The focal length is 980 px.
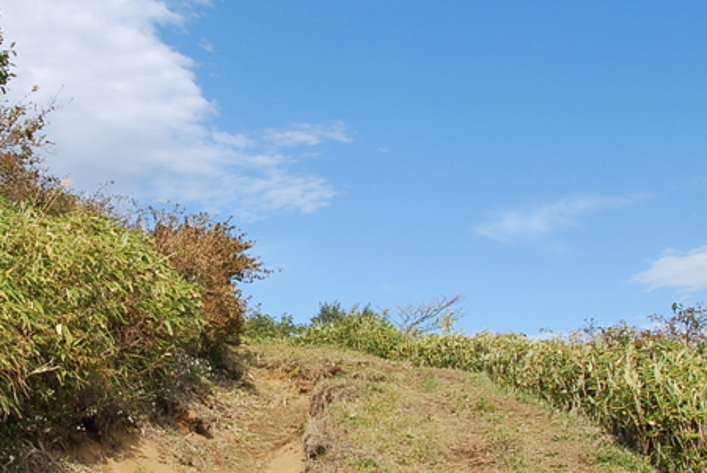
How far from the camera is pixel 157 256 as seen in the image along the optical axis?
31.5 ft

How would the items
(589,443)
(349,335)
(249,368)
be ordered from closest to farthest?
1. (589,443)
2. (249,368)
3. (349,335)

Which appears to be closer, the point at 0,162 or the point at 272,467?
the point at 272,467

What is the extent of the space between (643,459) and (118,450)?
12.6 feet

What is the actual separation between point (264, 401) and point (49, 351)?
4.50 meters

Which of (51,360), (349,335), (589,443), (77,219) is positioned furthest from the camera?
(349,335)

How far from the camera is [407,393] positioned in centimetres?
955

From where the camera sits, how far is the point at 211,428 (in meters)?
8.83

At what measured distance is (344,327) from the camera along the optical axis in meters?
15.3

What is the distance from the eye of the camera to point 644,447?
754 centimetres

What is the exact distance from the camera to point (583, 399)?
8705mm

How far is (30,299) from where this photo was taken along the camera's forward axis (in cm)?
653

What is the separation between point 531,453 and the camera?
7.44 meters

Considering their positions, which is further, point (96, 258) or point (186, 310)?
point (186, 310)

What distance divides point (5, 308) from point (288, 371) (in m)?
5.82

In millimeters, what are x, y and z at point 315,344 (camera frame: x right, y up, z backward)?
(-595, -1626, -14613)

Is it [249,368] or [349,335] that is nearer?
[249,368]

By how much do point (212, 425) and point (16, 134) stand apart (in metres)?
6.28

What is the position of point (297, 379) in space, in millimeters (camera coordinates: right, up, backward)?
(-662, -1669, -11354)

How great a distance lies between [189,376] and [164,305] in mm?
1410

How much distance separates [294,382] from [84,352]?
4.83m

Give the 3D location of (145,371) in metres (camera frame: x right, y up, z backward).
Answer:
(-1.77, -1.15, -8.14)

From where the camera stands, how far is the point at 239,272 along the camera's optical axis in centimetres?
1213
